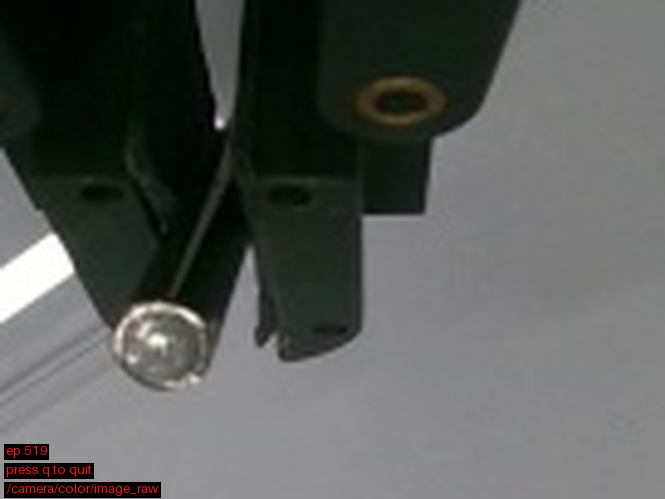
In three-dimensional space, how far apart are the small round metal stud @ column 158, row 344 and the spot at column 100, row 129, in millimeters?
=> Looks like 16mm.
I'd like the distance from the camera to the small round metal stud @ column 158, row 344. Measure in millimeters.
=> I'd estimate 79mm.
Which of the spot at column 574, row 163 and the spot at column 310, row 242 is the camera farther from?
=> My answer is the spot at column 574, row 163.
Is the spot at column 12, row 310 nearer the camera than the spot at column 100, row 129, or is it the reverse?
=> the spot at column 100, row 129
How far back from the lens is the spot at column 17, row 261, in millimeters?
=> The depth is 139mm.
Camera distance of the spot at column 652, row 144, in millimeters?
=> Its depth is about 129mm.
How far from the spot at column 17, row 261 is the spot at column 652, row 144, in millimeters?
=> Straight line: 82mm.
